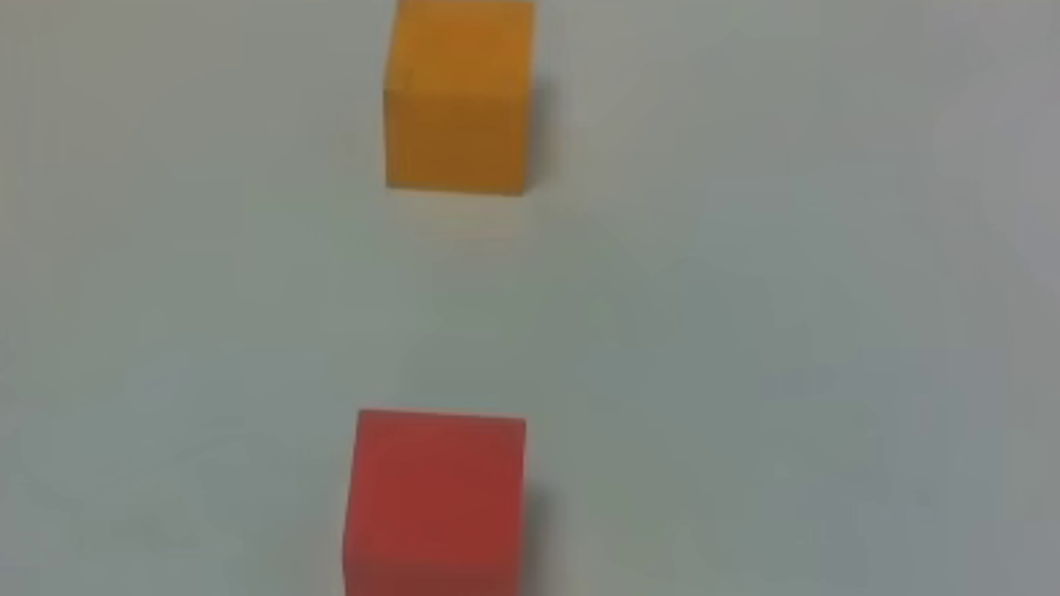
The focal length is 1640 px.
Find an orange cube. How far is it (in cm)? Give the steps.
Position in the image: (459, 90)
Edge pixels: (383, 88), (531, 97)
Size in pixels = sqrt((531 - 383)**2 + (97 - 88)**2) = 148 px
Actual size ~ 4.1 cm
Depth = focal length * actual size / size in pixels = 1640 * 4.1 / 148 = 45.4 cm
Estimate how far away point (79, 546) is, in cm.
41.4
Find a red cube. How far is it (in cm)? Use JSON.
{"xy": [438, 524], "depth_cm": 36.8}
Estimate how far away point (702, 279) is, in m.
0.467
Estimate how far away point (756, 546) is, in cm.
41.6
